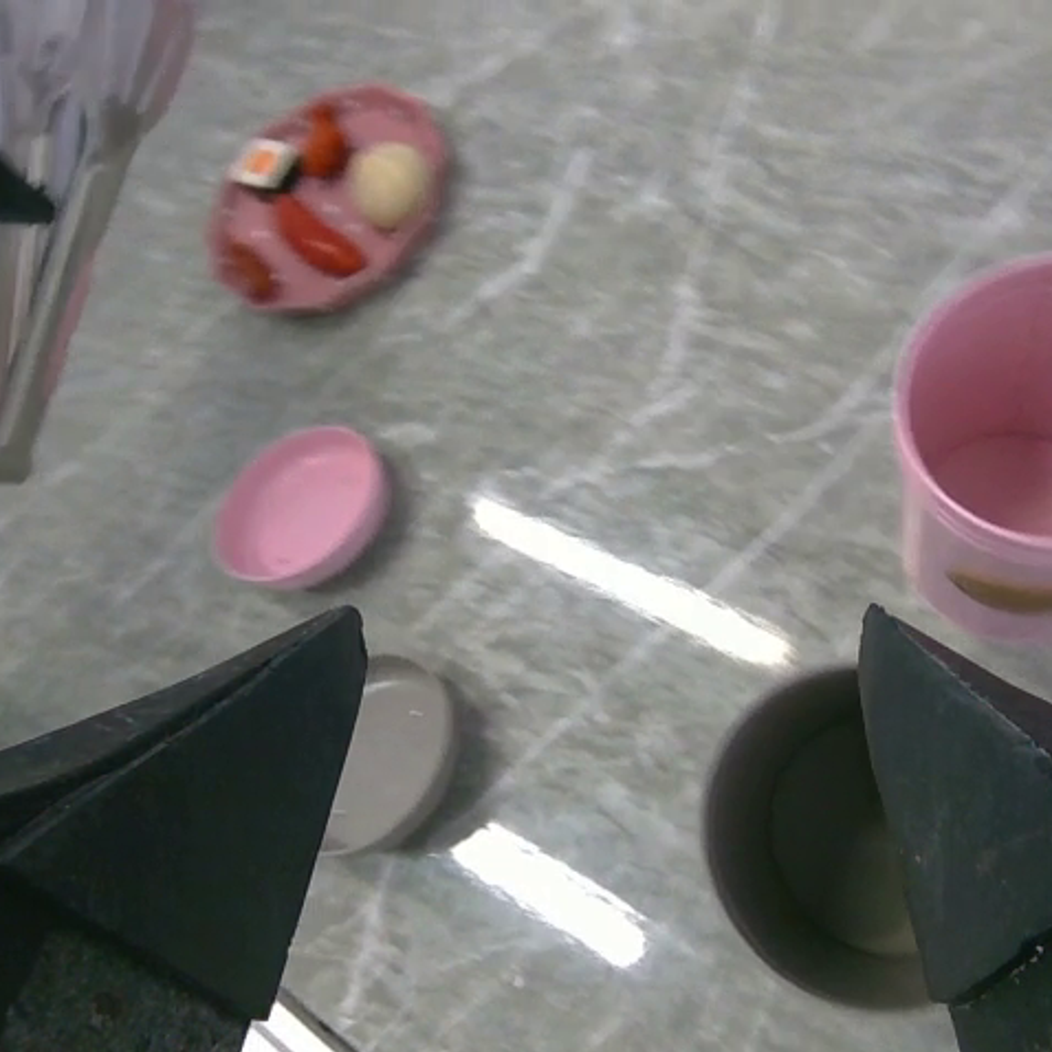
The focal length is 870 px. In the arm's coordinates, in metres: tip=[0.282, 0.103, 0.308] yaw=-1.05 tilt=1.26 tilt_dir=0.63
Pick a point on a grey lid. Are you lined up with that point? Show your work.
Grey lid: pixel (397, 769)
Going straight down, the gripper lands at: (823, 778)
Error right in the image ≈ -0.231 m
Error up in the image ≈ 0.009 m
Image right, in the arm's axes = (cos(yaw), sin(yaw)) = (cos(-1.05), sin(-1.05)) = (0.498, -0.867)
Image up, in the arm's axes = (-sin(yaw), cos(yaw)) = (0.867, 0.498)
Move = error right × image right + error up × image up = -0.231 × (0.498, -0.867) + 0.009 × (0.867, 0.498) = (-0.107, 0.205) m
Goal = tip + move = (0.282, 0.103) + (-0.107, 0.205) = (0.175, 0.308) m
Length of the move = √((-0.107)² + 0.205²) = 0.231 m
Lined up (within 0.02 m)? 0.231 ≥ 0.02, so no
